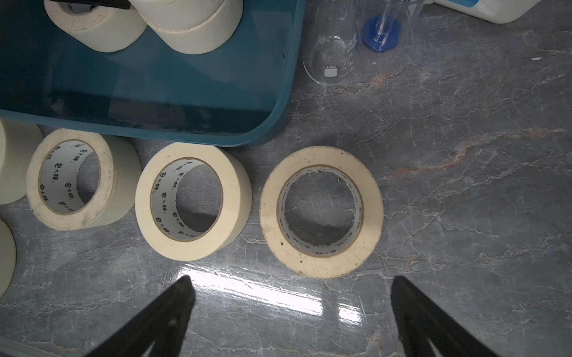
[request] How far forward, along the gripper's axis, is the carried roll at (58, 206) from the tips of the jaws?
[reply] Around 130 mm to go.
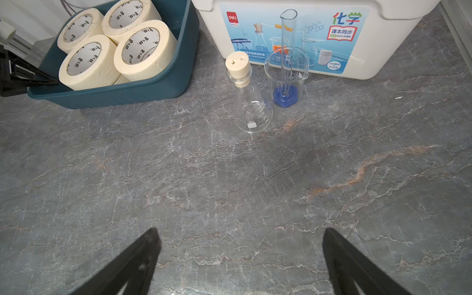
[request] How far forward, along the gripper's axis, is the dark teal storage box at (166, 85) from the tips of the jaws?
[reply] Around 248 mm to go.
